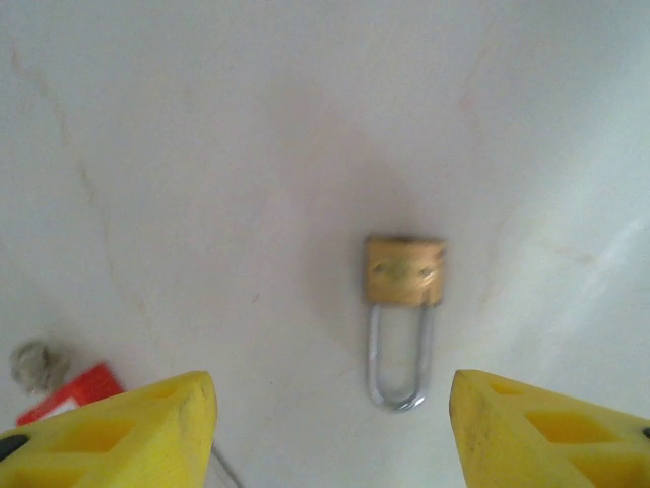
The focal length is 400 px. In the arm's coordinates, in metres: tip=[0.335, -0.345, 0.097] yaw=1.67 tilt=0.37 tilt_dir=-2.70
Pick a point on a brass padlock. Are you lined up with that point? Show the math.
Brass padlock: at (405, 270)
Where the gripper would land: (355, 308)
Error right in the image ≈ 0.020 m
Error up in the image ≈ 0.018 m
Image right, in the arm's axes = (cos(yaw), sin(yaw)) = (cos(1.67), sin(1.67)) = (-0.099, 0.995)
Image up, in the arm's axes = (-sin(yaw), cos(yaw)) = (-0.995, -0.099)
Move = error right * image right + error up * image up = 0.020 * (-0.099, 0.995) + 0.018 * (-0.995, -0.099) = (-0.020, 0.018) m
New position = tip + move = (0.335, -0.345) + (-0.020, 0.018) = (0.315, -0.327) m
Length of the move = sqrt((-0.020)^2 + 0.018^2) = 0.027 m
Lined up (within 0.02 m)? 0.027 >= 0.02, so no
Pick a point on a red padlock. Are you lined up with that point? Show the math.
Red padlock: at (71, 392)
Where the gripper would land: (355, 308)
Error right in the image ≈ -0.121 m
Error up in the image ≈ -0.035 m
Image right, in the arm's axes = (cos(yaw), sin(yaw)) = (cos(1.67), sin(1.67)) = (-0.099, 0.995)
Image up, in the arm's axes = (-sin(yaw), cos(yaw)) = (-0.995, -0.099)
Move = error right * image right + error up * image up = -0.121 * (-0.099, 0.995) + (-0.035) * (-0.995, -0.099) = (0.047, -0.117) m
New position = tip + move = (0.335, -0.345) + (0.047, -0.117) = (0.382, -0.462) m
Length of the move = sqrt(0.047^2 + (-0.117)^2) = 0.126 m
Lined up (within 0.02 m)? 0.126 >= 0.02, so no
